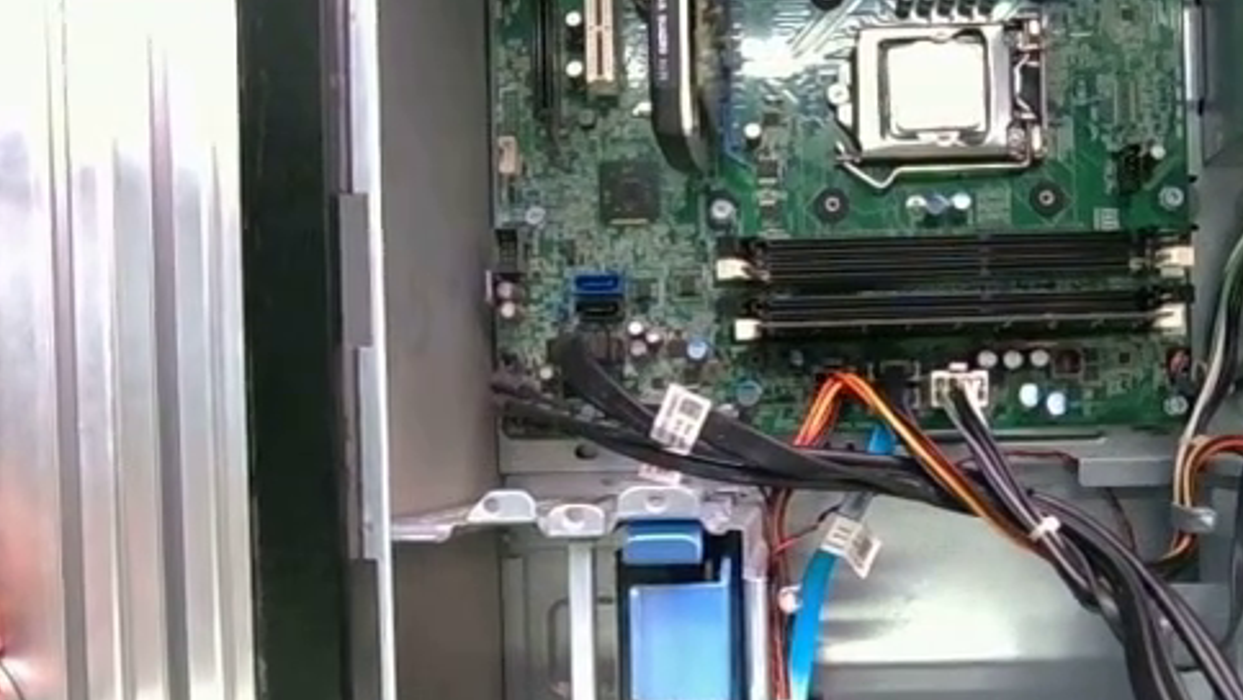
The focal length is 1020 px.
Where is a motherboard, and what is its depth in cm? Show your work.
Pixel: (837, 75)
Edges: (495, 124), (1182, 124)
Size in the image = 1182 - 495 = 687 px
Actual size ≈ 24.2 cm
Distance = focal length · actual size / size in the image = 1020 · 24.2 / 687 = 35.9 cm
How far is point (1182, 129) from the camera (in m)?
0.35
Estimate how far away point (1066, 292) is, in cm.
34.9
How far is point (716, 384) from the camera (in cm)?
35.9
